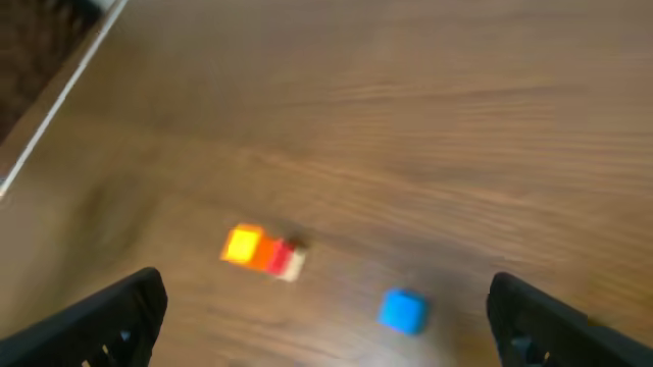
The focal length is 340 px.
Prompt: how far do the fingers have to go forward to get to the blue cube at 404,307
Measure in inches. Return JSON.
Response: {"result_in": 4.0}

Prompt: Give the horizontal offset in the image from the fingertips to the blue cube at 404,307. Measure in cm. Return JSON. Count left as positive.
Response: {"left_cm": -5.6}

